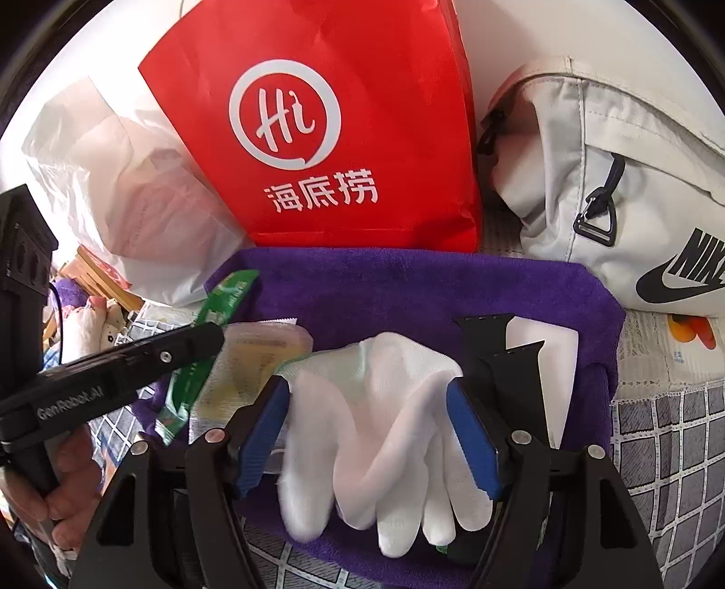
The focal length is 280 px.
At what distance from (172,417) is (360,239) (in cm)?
19.1

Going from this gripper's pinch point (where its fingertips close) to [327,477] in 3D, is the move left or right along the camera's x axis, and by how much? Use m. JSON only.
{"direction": "left", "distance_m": 0.019}

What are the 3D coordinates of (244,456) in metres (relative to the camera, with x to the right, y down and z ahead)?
(-0.036, 0.043, 0.067)

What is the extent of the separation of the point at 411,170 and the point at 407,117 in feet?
0.12

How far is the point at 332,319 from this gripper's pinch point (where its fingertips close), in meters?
0.11

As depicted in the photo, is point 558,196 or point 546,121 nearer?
point 546,121

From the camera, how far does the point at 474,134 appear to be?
0.535 feet

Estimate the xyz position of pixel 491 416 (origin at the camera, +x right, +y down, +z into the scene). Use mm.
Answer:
(42, 37, 83)

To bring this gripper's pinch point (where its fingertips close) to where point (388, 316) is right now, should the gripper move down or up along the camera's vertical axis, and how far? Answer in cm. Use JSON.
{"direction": "up", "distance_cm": 3.0}

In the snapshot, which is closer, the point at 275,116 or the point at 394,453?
the point at 394,453

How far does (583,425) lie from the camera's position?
0.360 ft

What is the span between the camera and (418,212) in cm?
18.4

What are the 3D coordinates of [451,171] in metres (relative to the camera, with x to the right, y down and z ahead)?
(0.052, -0.085, 0.153)

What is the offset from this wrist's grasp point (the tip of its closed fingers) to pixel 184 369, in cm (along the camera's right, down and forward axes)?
(-10.9, -0.1, 0.7)

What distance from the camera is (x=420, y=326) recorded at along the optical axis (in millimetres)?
202

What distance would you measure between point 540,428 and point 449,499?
5.1 cm

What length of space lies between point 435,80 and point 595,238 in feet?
0.46

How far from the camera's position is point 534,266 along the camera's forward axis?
168 millimetres

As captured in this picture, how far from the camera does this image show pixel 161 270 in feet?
0.78

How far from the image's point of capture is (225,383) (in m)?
0.17

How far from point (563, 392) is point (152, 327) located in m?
0.45

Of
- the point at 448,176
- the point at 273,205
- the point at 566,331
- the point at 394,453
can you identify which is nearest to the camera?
the point at 394,453

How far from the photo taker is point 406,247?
213 mm

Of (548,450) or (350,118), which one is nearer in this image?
(548,450)

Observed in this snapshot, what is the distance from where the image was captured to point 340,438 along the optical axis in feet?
0.37

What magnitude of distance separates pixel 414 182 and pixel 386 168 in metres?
0.02

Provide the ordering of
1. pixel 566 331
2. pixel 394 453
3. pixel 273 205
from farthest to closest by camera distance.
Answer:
pixel 273 205 > pixel 566 331 > pixel 394 453
